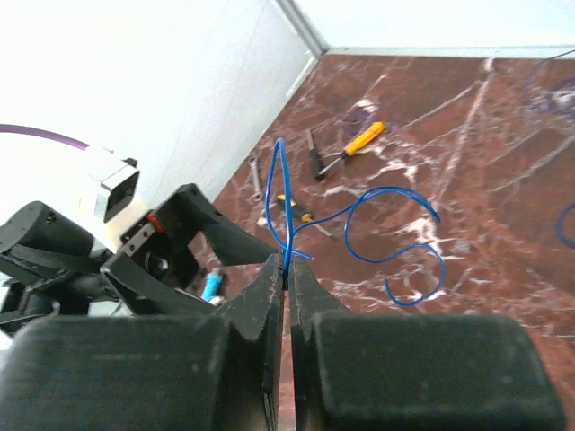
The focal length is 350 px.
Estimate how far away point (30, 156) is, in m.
0.632
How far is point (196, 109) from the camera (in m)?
0.769
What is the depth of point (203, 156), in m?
0.817
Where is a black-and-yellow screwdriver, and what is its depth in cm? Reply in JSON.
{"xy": [378, 126], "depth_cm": 59.0}
